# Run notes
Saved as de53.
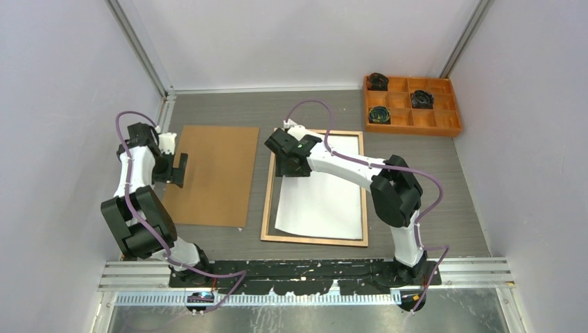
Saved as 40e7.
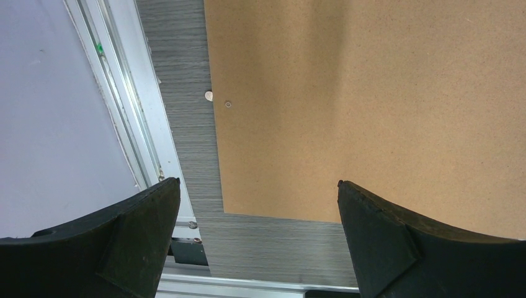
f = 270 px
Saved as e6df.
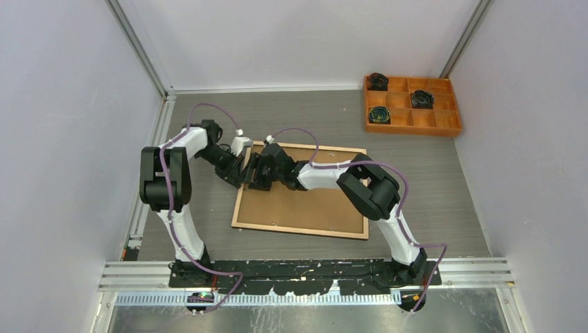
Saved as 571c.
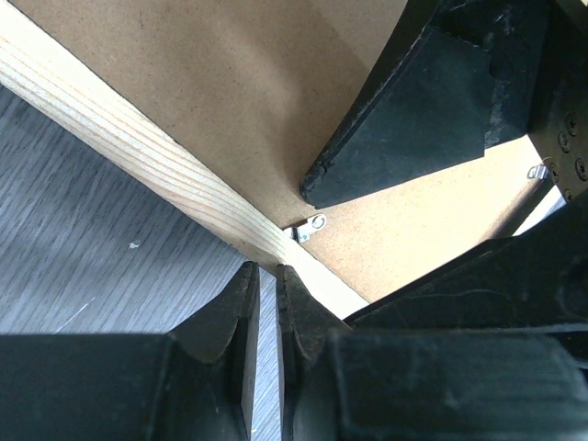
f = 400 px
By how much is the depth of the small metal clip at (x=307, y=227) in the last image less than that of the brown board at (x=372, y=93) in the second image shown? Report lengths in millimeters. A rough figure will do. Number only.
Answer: 34
